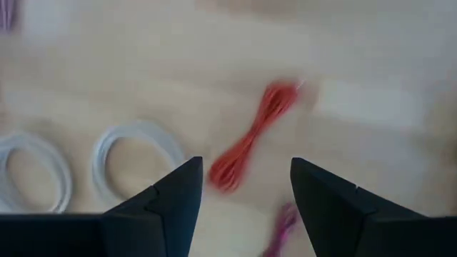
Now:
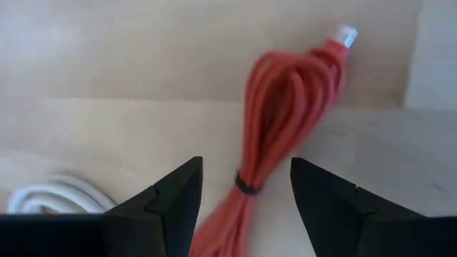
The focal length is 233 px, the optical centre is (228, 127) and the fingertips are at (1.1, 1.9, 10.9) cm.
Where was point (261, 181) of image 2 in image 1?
[262, 130]
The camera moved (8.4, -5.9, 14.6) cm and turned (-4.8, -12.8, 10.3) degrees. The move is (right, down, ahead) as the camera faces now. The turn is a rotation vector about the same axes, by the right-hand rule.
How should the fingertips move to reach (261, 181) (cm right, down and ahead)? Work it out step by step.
Same point in image 1: (262, 130)
Lens distortion: small
Corrected for the turn = (262, 130) rotated by (4.8, 12.8, -10.3) degrees = (316, 99)
Parallax in y = 99 - 181 = -82 px
Pixels from centre = 99 - 127 = -28 px
Depth = (focal length × move down - pixels from centre × move ahead) / parallax = (233 × (-5.9) - (-28) × 14.6) / (-82) = (-1374.7 - (-408.8)) / (-82) = -965.9 / (-82) = 11.8 cm
Right of the camera = (x - centre x) × depth / focal length = (261 - 228) × 11.8 / 233 = 1.7 cm
Down from the camera = (y - centre y) × depth / focal length = (181 - 127) × 11.8 / 233 = 2.7 cm
Offset = (right, down, depth) - fingertips = (1.7, 2.7, 11.8) - (1.1, 1.9, 10.9) = (0.6, 0.8, 0.9) cm
Would closing now pinch that exact spot? maybe
